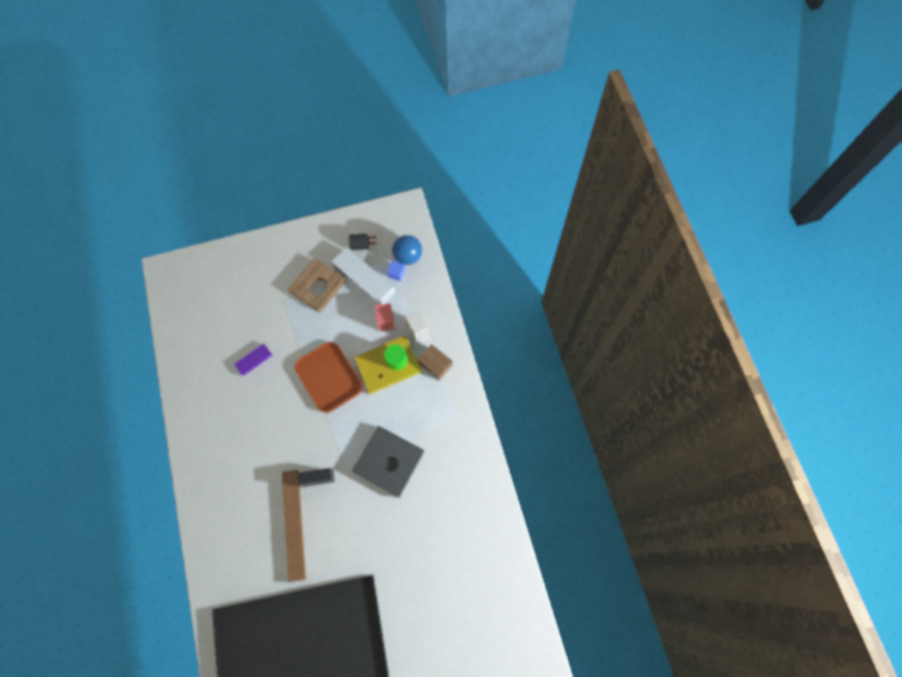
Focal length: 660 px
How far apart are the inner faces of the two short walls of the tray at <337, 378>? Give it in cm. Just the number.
11.1
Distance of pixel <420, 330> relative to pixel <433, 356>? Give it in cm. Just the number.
5.4
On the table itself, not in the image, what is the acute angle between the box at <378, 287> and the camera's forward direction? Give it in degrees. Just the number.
45
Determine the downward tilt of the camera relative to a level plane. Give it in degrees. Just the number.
71
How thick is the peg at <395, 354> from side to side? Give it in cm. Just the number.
3.7
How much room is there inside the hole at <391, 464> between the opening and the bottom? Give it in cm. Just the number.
1.0
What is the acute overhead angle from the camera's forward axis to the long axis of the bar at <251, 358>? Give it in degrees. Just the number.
54
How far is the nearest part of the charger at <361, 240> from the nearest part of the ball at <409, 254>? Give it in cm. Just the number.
3.4
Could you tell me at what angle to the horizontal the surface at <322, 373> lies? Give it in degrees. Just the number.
0
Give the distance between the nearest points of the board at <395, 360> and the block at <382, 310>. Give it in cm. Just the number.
2.2
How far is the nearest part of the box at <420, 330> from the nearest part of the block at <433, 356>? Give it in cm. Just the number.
1.8
